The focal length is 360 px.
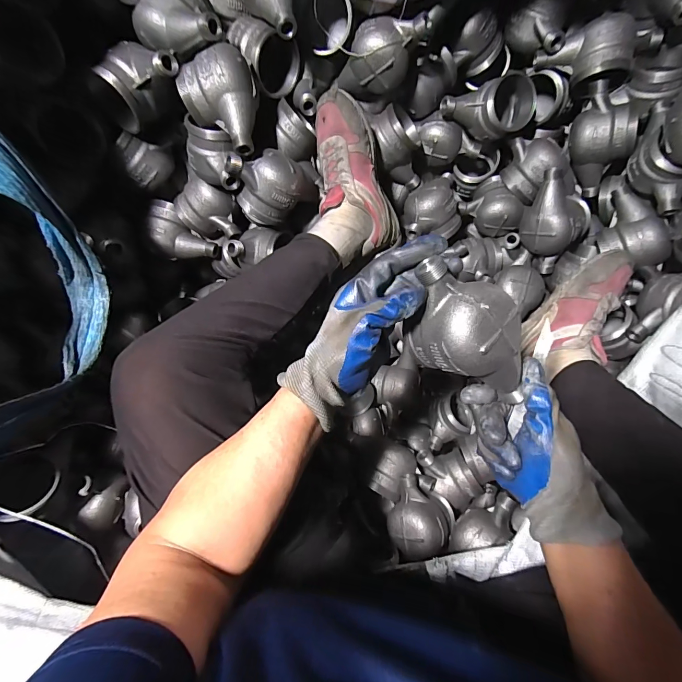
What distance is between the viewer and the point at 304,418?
0.984ft

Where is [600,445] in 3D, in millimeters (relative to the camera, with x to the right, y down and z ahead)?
(318, 129, 438)

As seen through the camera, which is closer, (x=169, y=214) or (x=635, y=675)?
(x=635, y=675)

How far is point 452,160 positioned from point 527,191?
13.3cm

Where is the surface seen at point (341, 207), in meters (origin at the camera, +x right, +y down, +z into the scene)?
(0.001, -0.188, 0.500)

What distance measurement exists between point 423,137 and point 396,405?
0.46 metres

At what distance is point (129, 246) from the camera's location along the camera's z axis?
1.847ft

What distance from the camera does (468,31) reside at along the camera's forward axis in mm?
536

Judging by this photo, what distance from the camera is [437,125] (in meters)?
0.58

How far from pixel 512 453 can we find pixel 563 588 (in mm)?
108

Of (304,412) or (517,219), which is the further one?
(517,219)

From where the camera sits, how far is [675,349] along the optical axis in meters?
0.43

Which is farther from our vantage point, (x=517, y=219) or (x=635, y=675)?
(x=517, y=219)

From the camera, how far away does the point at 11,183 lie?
34.5 cm

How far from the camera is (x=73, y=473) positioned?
0.50 meters

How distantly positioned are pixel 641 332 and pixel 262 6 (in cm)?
65.1

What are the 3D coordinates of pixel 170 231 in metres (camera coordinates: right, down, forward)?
(-0.272, -0.175, 0.570)

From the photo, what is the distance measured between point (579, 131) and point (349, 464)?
24.76 inches

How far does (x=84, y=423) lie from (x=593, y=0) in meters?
0.94

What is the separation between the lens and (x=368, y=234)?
1.750ft

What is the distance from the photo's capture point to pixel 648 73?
52.5cm

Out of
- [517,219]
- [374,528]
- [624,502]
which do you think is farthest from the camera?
[517,219]

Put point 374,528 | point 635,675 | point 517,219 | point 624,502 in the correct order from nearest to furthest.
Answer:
point 635,675 → point 624,502 → point 374,528 → point 517,219
